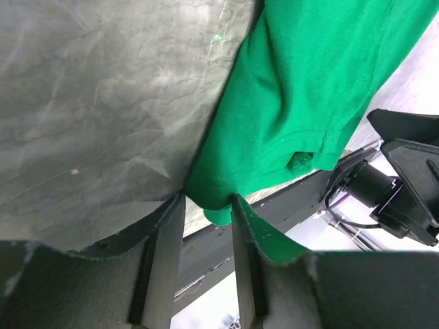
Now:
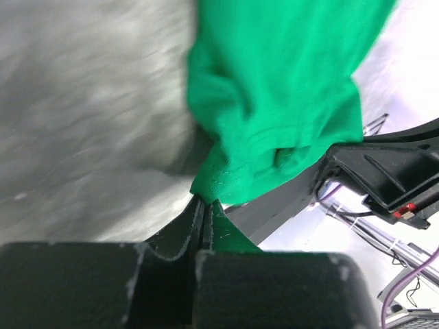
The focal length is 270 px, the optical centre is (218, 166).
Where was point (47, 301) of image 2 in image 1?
on the gripper
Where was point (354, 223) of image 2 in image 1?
[356, 235]
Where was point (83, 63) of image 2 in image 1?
[155, 43]
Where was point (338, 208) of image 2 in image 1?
[342, 219]
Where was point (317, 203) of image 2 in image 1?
[323, 212]
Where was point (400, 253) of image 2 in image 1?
hidden
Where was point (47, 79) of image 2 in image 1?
[122, 55]
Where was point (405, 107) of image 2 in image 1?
hidden
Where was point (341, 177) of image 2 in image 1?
[350, 187]
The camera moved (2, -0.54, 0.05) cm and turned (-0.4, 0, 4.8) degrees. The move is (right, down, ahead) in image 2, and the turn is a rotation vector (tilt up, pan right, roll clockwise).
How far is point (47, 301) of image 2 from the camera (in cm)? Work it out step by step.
In image 1: it moves with the camera, so can't triangulate
Estimated depth ~ 2.9 cm
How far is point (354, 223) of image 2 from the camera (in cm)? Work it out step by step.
In image 1: (356, 235)
Lens distortion: small
Corrected for the turn = (356, 235) rotated by (0.4, 0, -4.8) degrees = (361, 221)
Parallax in x = 361 - 354 = 7 px, too small to triangulate
Estimated depth ~ 76.5 cm
